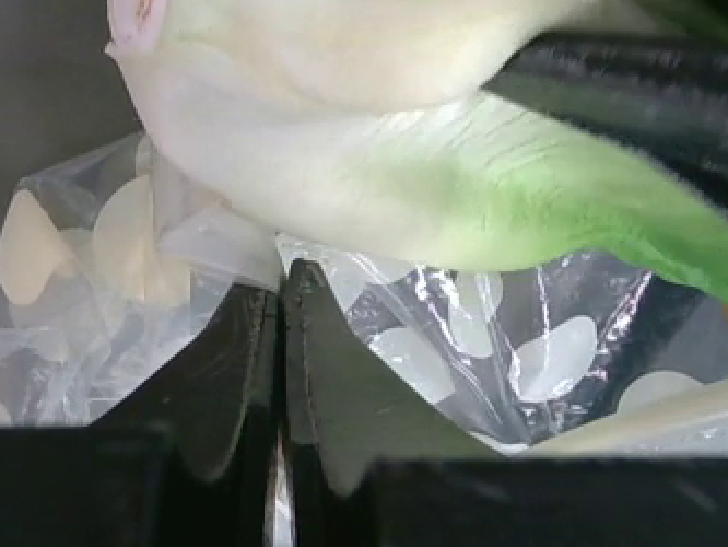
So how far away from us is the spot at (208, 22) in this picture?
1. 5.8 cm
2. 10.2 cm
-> 2.
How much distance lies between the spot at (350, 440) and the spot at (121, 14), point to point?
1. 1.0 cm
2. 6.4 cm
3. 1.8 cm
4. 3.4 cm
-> 2.
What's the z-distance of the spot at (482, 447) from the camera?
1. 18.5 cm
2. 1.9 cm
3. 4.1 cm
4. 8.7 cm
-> 4.
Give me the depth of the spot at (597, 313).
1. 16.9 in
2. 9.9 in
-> 2.
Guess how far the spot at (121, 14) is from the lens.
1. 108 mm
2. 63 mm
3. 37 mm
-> 1.
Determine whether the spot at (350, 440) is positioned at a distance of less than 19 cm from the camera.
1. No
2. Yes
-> 2.
